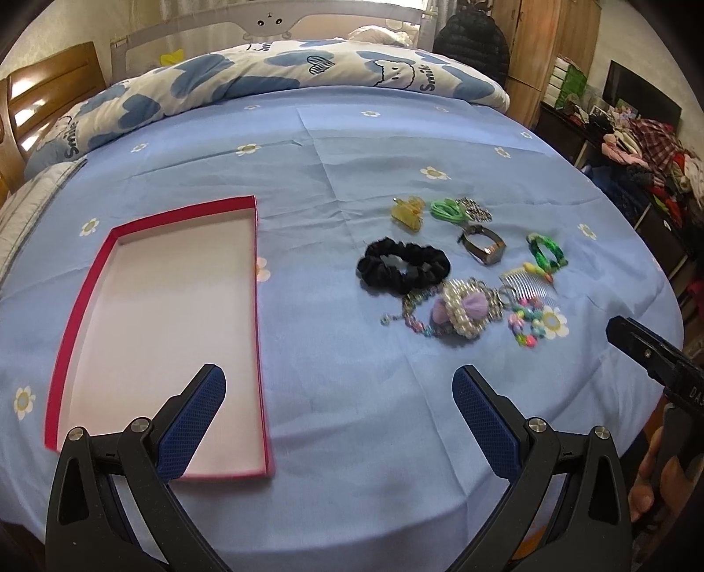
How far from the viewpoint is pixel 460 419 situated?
0.170 meters

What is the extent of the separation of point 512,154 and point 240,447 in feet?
2.553

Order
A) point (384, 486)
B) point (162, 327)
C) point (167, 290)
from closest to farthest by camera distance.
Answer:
point (384, 486) → point (162, 327) → point (167, 290)

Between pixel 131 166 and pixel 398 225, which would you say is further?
pixel 131 166

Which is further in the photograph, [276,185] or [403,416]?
[276,185]

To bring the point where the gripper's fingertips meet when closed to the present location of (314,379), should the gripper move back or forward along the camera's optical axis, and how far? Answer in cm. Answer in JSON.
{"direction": "forward", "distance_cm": 6.1}

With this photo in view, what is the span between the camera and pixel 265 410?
0.173 m

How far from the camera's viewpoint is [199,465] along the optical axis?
0.461ft

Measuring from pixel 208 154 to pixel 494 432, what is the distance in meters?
0.543

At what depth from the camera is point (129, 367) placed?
17.8 cm

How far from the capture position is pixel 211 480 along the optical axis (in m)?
0.133

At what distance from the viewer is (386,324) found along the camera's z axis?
22.4cm

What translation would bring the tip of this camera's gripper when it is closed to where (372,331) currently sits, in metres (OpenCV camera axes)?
(0.027, -0.001, 0.089)

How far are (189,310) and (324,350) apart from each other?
13.0cm

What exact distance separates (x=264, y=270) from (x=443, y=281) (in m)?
0.177

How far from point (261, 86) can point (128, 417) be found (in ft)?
2.856

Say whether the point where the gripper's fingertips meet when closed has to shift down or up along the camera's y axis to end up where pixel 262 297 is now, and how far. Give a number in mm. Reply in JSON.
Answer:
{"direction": "up", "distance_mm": 28}

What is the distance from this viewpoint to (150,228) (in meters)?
0.283

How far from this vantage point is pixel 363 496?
13.5 centimetres

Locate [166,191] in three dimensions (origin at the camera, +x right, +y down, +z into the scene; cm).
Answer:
(-27.5, -15.7, 34.8)

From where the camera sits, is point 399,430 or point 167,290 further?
point 167,290

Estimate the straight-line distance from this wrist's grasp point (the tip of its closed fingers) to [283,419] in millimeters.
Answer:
78

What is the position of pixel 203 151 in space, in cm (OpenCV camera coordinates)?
(-26.1, -26.6, 42.5)

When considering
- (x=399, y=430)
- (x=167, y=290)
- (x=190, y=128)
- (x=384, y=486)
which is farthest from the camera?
(x=190, y=128)

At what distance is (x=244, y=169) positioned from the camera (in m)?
0.380

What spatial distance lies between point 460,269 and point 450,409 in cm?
15.4

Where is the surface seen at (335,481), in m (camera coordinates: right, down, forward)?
(-0.002, 0.122, 0.143)
